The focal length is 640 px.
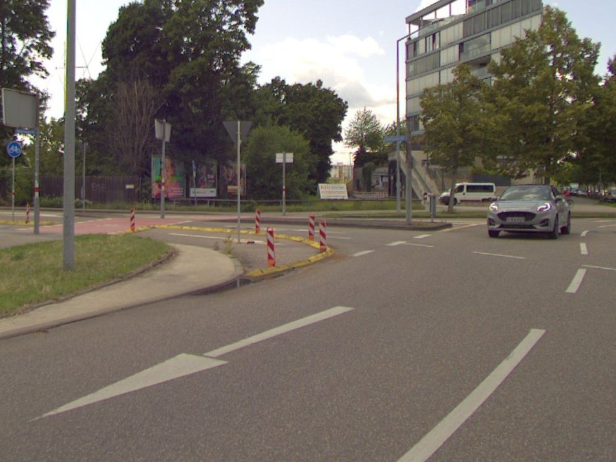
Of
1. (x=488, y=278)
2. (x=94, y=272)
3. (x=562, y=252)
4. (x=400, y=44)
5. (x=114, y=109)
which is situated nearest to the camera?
(x=94, y=272)

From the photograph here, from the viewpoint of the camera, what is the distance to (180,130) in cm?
4050

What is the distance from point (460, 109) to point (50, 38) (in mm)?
36785

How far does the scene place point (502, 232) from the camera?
2053 centimetres

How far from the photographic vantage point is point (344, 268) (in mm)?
12108

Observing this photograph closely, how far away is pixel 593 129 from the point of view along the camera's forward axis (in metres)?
44.3

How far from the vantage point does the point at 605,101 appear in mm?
43794

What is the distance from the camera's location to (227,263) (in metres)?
12.4

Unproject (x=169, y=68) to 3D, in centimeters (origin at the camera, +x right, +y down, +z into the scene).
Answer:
(-945, -1070, 4247)

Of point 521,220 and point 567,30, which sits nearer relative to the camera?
point 521,220

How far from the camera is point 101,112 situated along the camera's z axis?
4184 centimetres

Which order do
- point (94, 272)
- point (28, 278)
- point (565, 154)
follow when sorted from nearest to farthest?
point (28, 278), point (94, 272), point (565, 154)

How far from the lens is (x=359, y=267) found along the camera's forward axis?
40.3 ft

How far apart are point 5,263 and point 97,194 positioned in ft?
95.2

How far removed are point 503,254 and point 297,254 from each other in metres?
4.26

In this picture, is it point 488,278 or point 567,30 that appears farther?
point 567,30

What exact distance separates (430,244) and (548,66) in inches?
1215

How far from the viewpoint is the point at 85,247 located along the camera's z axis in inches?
563

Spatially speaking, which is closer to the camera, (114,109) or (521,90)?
(114,109)

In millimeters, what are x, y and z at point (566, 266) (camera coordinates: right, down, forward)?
(4502, 570, 12724)

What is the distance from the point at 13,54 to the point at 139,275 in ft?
160

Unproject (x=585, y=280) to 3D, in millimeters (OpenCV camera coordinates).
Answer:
(4144, 693, 10984)

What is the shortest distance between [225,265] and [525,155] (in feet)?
117
